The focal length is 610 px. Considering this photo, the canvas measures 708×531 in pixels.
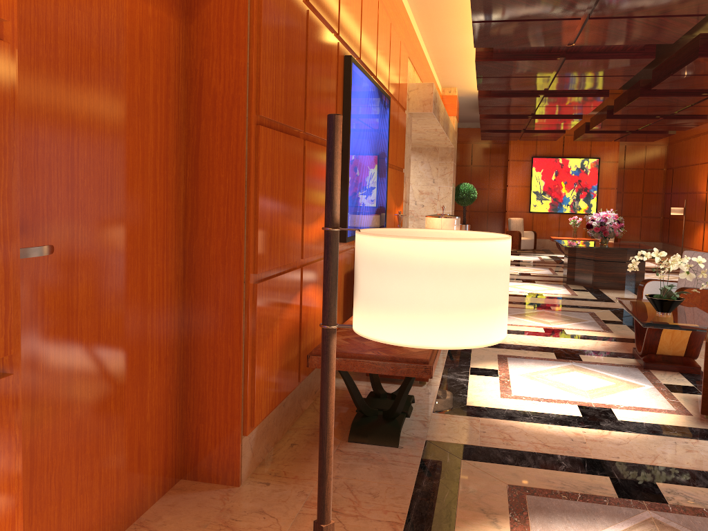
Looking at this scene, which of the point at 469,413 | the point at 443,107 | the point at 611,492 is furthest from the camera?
the point at 443,107

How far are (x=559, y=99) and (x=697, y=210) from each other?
8843 millimetres

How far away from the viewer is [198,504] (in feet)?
9.68

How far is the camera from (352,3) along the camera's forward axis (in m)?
4.95

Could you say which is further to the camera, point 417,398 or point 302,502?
point 417,398

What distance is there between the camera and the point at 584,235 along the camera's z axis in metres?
18.8

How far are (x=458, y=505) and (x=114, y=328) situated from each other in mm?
1833

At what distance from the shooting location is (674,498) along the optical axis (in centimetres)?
314

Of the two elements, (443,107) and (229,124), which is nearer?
(229,124)

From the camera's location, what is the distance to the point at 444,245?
3.42 feet

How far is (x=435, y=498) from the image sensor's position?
307 cm

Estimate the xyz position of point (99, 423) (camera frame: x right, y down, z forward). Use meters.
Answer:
(-1.03, 0.74, 2.48)

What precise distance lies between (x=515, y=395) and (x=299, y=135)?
8.58 feet

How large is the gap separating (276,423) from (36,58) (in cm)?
243

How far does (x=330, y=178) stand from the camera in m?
1.19

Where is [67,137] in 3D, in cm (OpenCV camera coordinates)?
(-104, -38, 222)

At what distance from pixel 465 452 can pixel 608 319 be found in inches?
198

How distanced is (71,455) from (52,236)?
0.84m

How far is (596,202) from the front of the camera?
18.7m

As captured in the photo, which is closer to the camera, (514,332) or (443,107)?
(514,332)

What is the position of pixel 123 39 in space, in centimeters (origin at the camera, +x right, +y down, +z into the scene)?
(-95, -83, 253)

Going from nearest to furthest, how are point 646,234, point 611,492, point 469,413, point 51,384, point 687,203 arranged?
1. point 51,384
2. point 611,492
3. point 469,413
4. point 687,203
5. point 646,234

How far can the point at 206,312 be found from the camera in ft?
10.2
